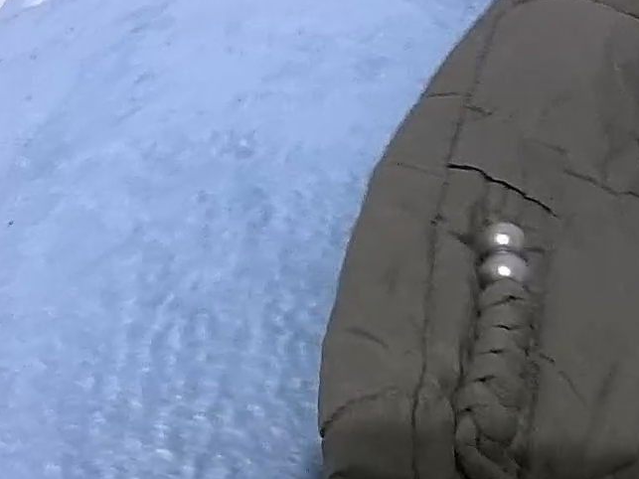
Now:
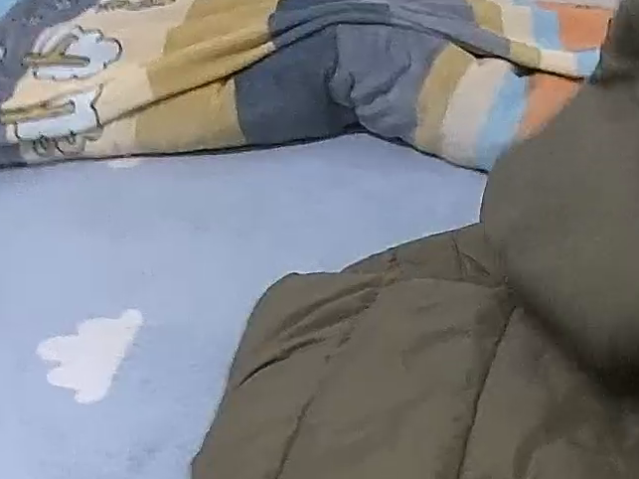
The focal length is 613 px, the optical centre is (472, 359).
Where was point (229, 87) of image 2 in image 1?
out of view
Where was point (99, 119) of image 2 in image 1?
out of view
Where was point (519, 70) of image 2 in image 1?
out of view
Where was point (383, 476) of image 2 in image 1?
out of view
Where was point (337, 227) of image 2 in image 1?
out of view
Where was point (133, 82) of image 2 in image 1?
out of view
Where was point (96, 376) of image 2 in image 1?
out of view
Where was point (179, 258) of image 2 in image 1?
out of view
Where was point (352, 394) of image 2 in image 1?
out of view
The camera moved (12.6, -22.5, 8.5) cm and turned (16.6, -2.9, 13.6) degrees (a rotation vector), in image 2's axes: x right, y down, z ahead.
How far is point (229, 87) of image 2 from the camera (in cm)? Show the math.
Same point in image 1: out of view, so can't triangulate
Depth ≈ 50.4 cm
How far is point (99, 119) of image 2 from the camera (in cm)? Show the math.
Same point in image 1: out of view, so can't triangulate
Depth ≈ 49.8 cm
